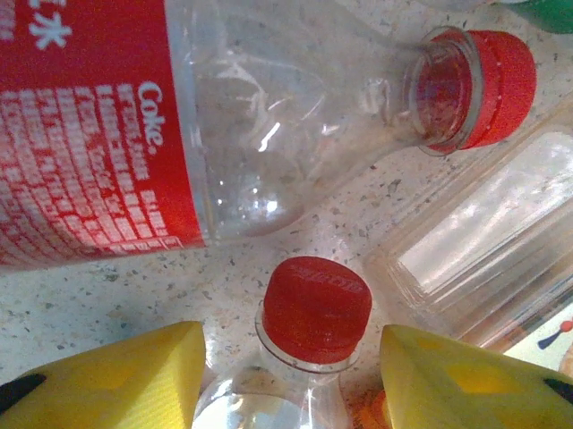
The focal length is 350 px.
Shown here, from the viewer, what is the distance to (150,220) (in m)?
0.061

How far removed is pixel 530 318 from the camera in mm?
83

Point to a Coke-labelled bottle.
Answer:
(224,134)

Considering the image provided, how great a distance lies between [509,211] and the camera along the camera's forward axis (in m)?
0.135

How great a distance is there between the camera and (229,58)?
0.101 m

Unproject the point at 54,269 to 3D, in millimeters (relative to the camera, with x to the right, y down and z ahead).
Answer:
(-81, 19, 121)

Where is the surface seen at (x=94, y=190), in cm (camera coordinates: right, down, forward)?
(-3.0, -0.4, 5.5)

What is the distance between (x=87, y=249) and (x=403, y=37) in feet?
0.335

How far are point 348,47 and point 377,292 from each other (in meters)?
0.093

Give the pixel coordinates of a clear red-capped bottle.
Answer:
(313, 313)

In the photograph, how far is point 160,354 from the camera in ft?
0.235

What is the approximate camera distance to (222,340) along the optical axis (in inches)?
5.63

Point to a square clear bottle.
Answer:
(483, 249)

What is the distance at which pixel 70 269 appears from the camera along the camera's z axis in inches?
4.78

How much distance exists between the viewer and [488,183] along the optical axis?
0.129m

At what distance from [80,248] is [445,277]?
13.3 cm

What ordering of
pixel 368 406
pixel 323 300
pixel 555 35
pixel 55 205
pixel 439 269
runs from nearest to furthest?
pixel 55 205, pixel 323 300, pixel 555 35, pixel 439 269, pixel 368 406

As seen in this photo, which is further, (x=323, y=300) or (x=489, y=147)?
(x=489, y=147)

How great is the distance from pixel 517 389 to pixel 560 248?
116mm

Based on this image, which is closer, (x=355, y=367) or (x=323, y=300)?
(x=323, y=300)
